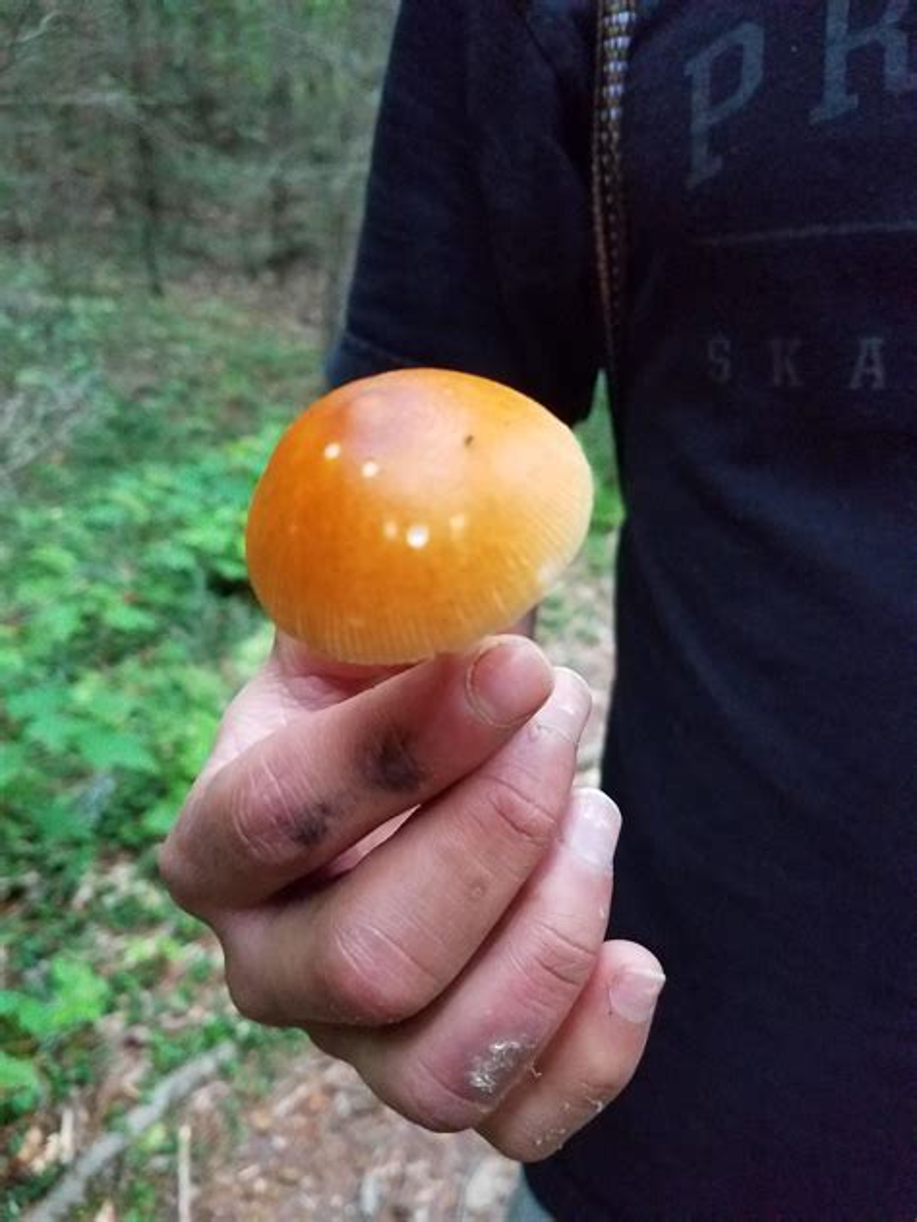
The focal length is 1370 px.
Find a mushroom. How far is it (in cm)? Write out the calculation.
Position in the image: (416, 517)
Edge pixels: (250, 575), (579, 451)
Span in the image = √((579 - 250)² + (575 - 451)²) = 352 px
Physical span ≈ 5.2 cm
Depth = focal length × physical span / span in the image = 1370 × 5.2 / 352 = 20.2 cm
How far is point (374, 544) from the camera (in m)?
0.198
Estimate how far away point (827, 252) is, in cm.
25.8
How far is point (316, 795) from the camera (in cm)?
21.6
